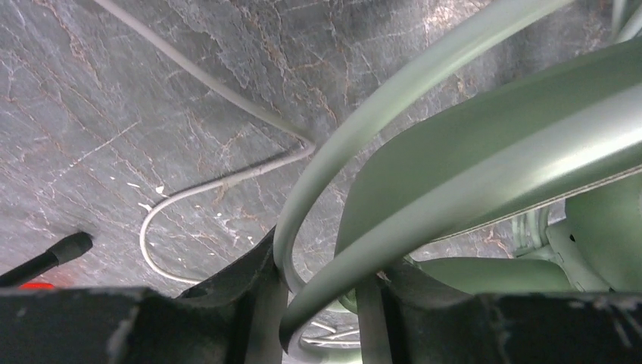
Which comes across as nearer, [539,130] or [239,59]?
[539,130]

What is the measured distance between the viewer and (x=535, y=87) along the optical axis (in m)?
0.09

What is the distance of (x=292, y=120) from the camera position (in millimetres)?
176

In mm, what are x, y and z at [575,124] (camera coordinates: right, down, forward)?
(55, -13, 72)

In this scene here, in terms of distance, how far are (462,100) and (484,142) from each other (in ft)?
0.28

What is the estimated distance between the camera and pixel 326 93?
0.16 metres

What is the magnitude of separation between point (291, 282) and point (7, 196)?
0.24 metres

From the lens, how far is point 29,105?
178 mm

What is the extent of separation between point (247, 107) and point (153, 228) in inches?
5.58

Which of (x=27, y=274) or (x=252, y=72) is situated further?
(x=27, y=274)

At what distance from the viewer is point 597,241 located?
14.5cm

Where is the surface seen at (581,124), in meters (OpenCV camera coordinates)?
(0.056, -0.013, 0.071)

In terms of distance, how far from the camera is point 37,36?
0.15m

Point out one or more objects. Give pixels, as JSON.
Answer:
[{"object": "mint headband", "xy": [484, 167]}]

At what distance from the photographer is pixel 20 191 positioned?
0.23m

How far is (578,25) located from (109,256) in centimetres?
35.2

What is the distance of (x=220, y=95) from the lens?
0.550 ft

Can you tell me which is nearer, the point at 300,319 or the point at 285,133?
the point at 300,319
